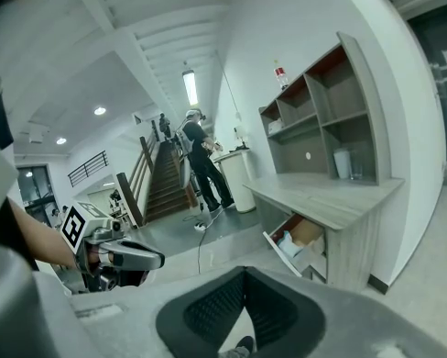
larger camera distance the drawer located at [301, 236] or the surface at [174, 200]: The surface at [174, 200]
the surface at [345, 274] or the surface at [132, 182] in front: The surface at [345, 274]
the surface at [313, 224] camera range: 47 centimeters
